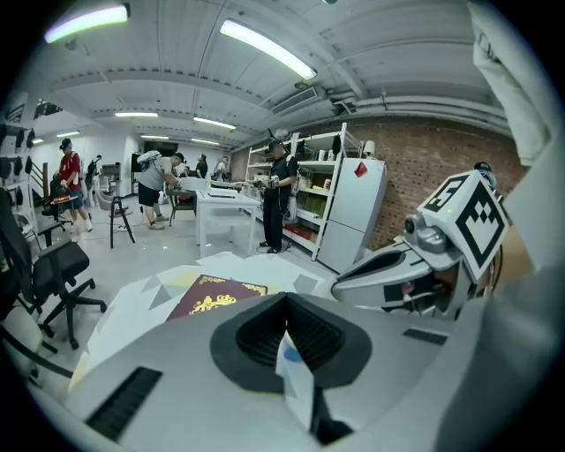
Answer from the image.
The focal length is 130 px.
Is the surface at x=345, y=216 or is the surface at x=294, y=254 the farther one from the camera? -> surface at x=294, y=254
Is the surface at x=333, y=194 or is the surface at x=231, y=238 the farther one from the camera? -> surface at x=231, y=238
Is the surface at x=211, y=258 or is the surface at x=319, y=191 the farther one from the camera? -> surface at x=319, y=191
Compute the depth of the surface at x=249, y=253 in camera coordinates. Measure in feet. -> 5.0
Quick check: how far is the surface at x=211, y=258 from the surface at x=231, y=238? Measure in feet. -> 5.9
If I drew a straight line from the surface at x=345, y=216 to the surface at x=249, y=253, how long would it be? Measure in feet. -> 4.1
